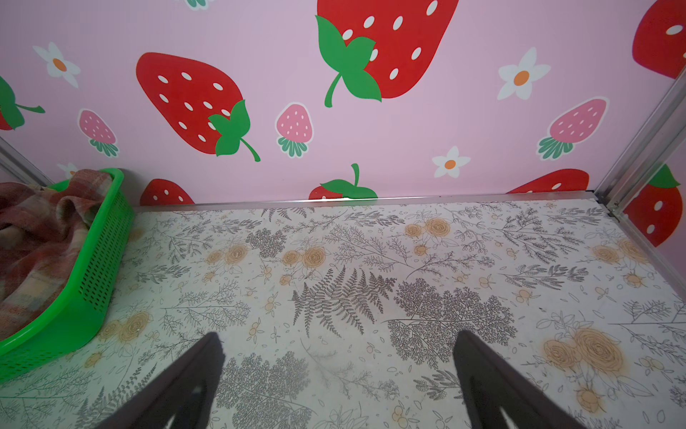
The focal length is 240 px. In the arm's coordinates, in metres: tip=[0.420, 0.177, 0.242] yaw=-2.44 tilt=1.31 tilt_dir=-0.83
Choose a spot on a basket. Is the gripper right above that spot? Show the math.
Basket: pixel (74, 323)
Going straight down, the gripper lands: below the image
Error right in the image ≈ -0.392 m
Error up in the image ≈ 0.118 m
Image right, in the arm's axes = (cos(yaw), sin(yaw)) = (cos(-2.44), sin(-2.44)) = (-0.764, -0.645)
Image up, in the arm's axes = (-sin(yaw), cos(yaw)) = (0.645, -0.764)
Move = error right × image right + error up × image up = -0.392 × (-0.764, -0.645) + 0.118 × (0.645, -0.764) = (0.376, 0.163) m
Target = tip + move = (0.420, 0.177) + (0.376, 0.163) = (0.796, 0.340) m
Distance to move = √(0.376² + 0.163²) = 0.410 m
Lined up (within 0.02 m)? 0.410 ≥ 0.02, so no
